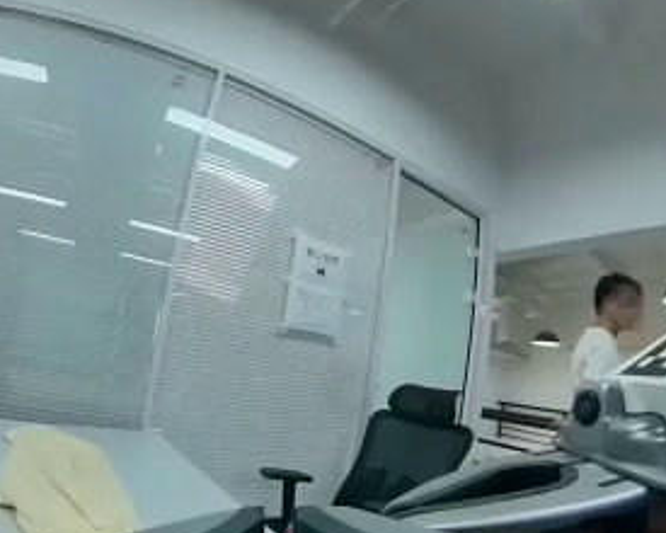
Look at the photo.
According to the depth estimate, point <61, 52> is 121 centimeters from the camera.
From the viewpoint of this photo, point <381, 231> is 205 centimeters away.
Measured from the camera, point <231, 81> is 166 centimeters away.
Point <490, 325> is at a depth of 256 centimeters.
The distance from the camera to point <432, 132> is 252 centimeters.
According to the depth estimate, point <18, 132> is 107 centimeters from the camera.
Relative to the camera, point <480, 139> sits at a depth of 290 centimeters.
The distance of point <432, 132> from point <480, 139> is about 63 centimeters.
